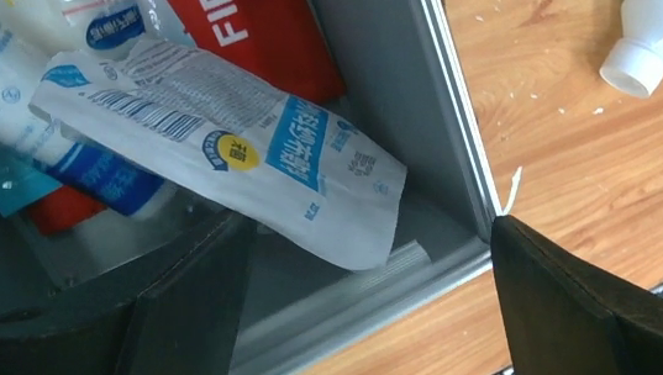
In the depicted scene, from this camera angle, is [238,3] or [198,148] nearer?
[198,148]

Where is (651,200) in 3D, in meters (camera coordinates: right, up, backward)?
(0.204, -0.009, -0.324)

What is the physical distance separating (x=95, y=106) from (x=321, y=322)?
9.5 cm

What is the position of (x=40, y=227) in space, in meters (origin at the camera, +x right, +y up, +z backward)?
(-0.116, -0.016, -0.223)

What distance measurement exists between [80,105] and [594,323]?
0.154m

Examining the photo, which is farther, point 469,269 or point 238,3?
point 238,3

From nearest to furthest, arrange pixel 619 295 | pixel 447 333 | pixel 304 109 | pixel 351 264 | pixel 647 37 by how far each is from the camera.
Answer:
pixel 619 295
pixel 351 264
pixel 304 109
pixel 647 37
pixel 447 333

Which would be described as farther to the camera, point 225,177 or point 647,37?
point 647,37

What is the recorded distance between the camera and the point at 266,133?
0.184 metres

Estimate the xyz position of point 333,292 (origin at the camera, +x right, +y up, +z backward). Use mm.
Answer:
(1, -30, -154)

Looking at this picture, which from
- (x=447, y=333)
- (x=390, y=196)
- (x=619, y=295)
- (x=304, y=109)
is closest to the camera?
(x=619, y=295)

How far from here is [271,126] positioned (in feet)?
0.618

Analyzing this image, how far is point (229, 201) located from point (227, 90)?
0.174 feet

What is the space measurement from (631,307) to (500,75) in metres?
0.210

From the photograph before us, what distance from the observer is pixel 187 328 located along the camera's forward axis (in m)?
0.104

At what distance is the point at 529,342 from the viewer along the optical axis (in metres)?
0.111

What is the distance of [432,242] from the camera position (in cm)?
16.3

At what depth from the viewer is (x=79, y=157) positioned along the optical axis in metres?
0.191

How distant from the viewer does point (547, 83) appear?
0.915 feet

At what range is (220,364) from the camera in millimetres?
126

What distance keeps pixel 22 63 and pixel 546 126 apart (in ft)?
0.805

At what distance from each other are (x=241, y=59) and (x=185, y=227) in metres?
0.079

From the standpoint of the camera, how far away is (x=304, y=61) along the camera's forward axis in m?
0.227
